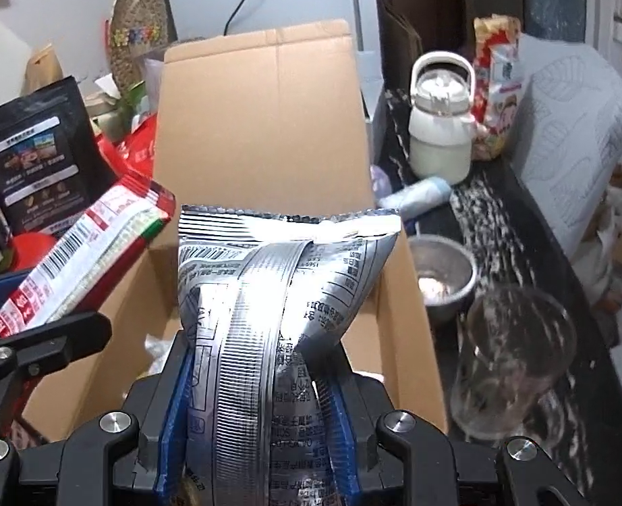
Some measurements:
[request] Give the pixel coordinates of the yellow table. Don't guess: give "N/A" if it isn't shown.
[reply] N/A
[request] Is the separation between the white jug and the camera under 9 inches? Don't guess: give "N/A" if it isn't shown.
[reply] No.
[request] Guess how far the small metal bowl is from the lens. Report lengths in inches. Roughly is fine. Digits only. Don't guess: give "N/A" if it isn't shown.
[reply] 17
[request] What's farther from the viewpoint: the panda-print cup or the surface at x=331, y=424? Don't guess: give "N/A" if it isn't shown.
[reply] N/A
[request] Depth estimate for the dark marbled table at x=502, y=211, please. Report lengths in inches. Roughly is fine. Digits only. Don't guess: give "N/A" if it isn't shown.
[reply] 22
